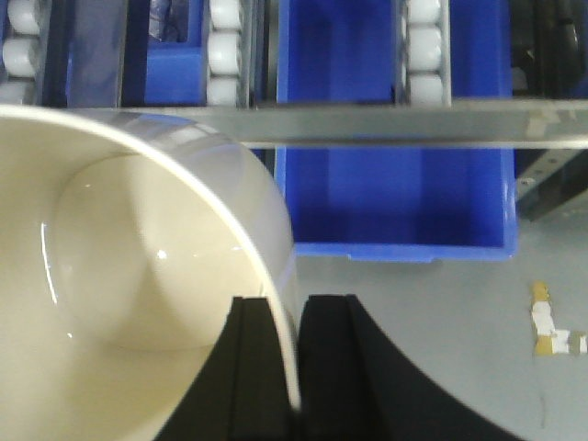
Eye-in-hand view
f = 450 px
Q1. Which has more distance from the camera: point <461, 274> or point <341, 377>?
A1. Point <461, 274>.

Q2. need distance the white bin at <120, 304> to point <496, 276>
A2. 93.6 centimeters.

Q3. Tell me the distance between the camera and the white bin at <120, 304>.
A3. 18.1 centimeters.

